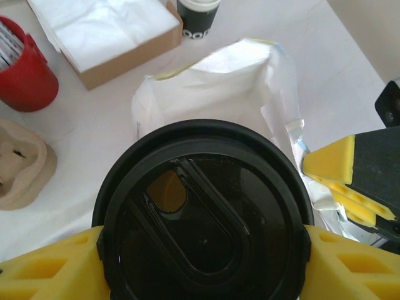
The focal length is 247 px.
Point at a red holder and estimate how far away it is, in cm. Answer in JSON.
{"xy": [26, 75], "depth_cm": 34.5}
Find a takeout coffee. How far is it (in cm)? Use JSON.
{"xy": [204, 219], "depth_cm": 9.3}
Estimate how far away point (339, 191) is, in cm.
17.1
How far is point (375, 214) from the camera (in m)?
0.183
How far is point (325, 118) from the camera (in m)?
0.502
